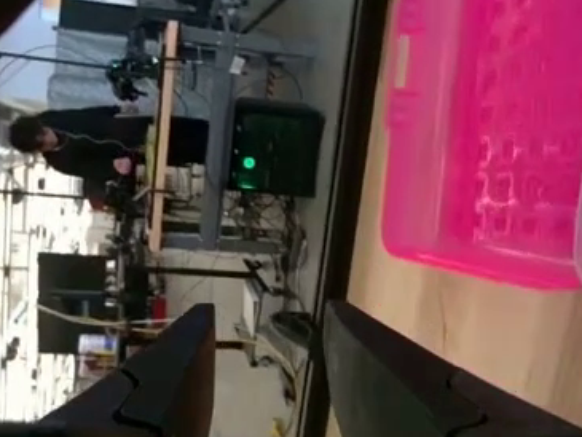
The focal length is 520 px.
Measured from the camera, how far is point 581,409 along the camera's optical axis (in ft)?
0.674

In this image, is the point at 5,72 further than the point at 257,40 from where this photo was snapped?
Yes

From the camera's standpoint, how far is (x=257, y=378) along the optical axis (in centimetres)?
332.4

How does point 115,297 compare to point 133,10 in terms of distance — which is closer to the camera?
point 115,297

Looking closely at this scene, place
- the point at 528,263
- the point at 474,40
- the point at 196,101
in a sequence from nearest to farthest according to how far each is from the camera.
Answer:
the point at 528,263
the point at 474,40
the point at 196,101

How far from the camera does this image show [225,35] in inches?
111.18

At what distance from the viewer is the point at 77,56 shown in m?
3.549

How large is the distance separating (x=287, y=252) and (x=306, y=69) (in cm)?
107.3

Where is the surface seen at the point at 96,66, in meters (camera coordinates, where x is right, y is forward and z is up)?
(-1.360, 3.499, 1.066)

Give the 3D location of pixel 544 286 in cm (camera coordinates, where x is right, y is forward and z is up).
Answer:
(8.6, 18.7, -2.3)

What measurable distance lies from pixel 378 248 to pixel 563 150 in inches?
6.26

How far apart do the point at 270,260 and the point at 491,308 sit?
10.242ft

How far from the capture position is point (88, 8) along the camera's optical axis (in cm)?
357.1

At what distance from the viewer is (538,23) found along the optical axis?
241 millimetres

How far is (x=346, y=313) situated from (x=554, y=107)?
0.567ft

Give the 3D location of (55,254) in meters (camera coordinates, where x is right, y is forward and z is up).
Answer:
(-1.383, 2.873, -0.208)

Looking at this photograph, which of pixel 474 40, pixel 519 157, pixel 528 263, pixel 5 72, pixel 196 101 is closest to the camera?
pixel 528 263

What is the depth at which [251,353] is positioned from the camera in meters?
3.345

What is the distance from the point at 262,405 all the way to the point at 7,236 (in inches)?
88.38

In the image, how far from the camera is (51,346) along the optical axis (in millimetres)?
2911

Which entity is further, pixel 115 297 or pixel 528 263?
pixel 115 297

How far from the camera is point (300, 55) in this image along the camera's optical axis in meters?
3.036

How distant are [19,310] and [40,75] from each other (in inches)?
68.98
